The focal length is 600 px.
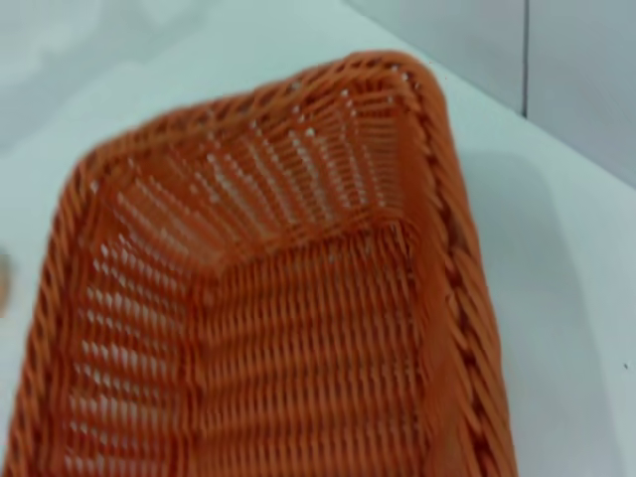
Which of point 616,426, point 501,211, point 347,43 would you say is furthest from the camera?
point 347,43

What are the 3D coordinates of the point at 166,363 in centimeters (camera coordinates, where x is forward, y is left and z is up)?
(31.6, 8.3, -6.5)

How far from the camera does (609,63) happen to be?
269mm

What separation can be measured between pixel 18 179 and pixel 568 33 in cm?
37.8

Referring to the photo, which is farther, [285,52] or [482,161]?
[285,52]

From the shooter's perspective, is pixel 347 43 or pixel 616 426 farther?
pixel 347 43

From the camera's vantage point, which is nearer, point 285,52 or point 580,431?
point 580,431

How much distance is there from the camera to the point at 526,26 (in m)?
0.297

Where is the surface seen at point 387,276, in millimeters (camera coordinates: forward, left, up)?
(319, -33, -20)

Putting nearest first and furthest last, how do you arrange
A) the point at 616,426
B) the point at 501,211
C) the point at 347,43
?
1. the point at 616,426
2. the point at 501,211
3. the point at 347,43

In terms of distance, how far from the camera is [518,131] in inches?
13.70

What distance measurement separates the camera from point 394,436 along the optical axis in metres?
0.278

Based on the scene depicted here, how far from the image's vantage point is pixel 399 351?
0.975 ft

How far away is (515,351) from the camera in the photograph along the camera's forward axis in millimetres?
289

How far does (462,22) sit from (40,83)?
1.121ft

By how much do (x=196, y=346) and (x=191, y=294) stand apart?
0.031 m

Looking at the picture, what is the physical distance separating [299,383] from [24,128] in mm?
318

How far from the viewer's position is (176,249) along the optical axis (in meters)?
0.339

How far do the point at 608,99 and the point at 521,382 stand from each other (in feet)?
0.454

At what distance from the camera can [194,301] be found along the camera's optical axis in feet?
1.121

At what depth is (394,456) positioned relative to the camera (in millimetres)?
274

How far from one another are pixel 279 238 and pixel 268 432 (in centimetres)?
10.7

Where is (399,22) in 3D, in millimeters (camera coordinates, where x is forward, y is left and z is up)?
(392, -49, 141)
